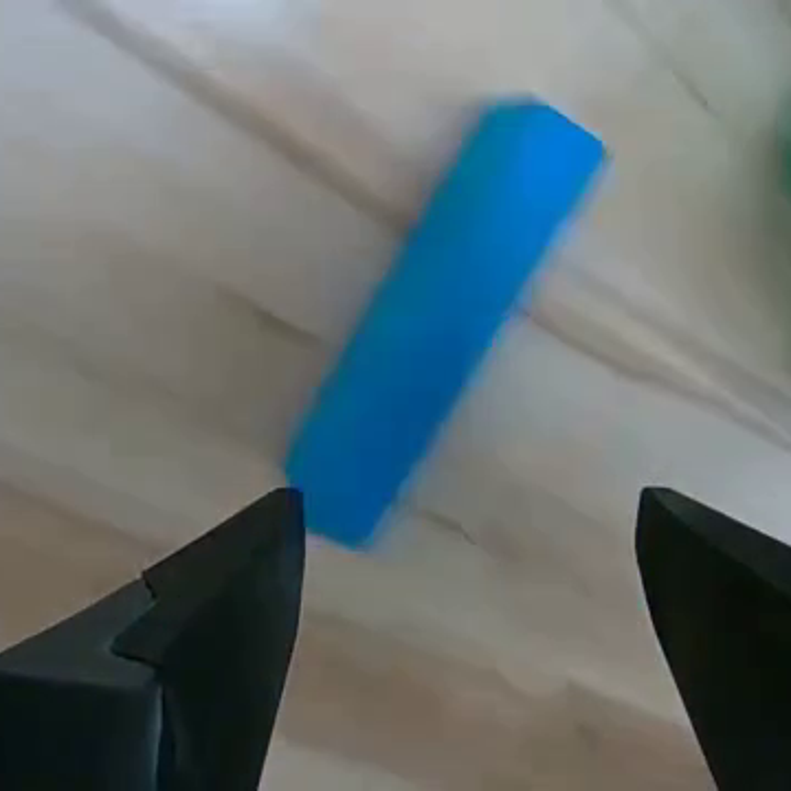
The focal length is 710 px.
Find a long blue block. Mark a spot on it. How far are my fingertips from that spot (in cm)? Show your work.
Where the fingertips would meet: pixel (469, 519), depth ≈ 10.9 cm
Long blue block: pixel (510, 190), depth ≈ 12.3 cm
Ahead = object depth - fingertip depth = 12.3 - 10.9 = 1.4 cm
Right of the fingertips ≈ 0.8 cm
Down from the fingertips ≈ -5.5 cm
Straight-line distance = √(ahead² + right² + down²) = √(1.4² + 0.8² + (-5.5)²) = 5.7 cm
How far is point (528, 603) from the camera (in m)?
0.167
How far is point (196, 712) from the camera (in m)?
0.066
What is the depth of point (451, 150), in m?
0.126
